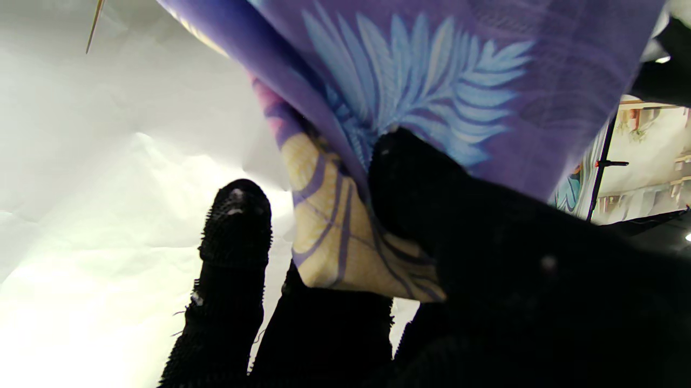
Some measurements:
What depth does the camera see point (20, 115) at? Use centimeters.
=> 43.5cm
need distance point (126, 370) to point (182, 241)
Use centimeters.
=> 31.1cm
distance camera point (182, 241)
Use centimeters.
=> 63.0cm
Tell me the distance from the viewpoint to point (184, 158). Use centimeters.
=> 55.9cm
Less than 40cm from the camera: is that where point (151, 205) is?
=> no
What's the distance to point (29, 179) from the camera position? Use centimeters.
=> 45.1cm
